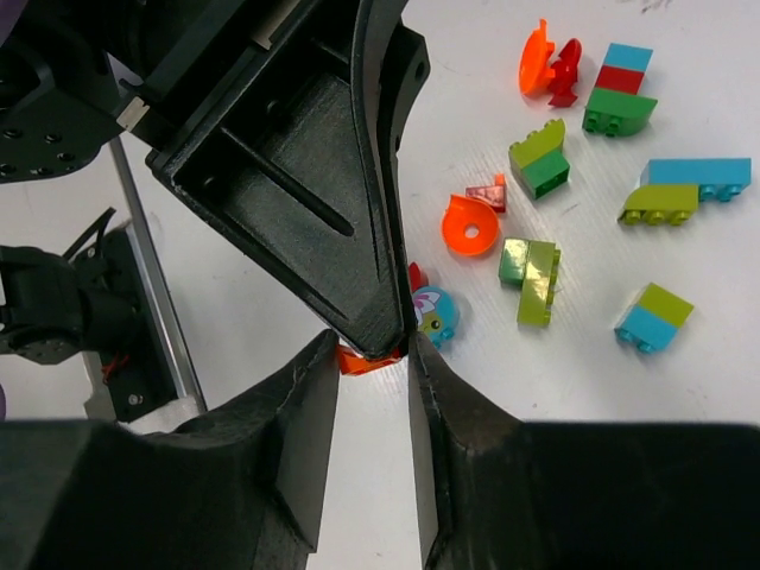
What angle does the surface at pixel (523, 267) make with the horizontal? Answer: 5°
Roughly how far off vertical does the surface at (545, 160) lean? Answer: 89°
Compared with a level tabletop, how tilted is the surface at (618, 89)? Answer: 1°
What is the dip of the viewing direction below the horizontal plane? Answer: 70°
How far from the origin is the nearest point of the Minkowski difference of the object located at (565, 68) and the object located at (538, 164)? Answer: 0.03m
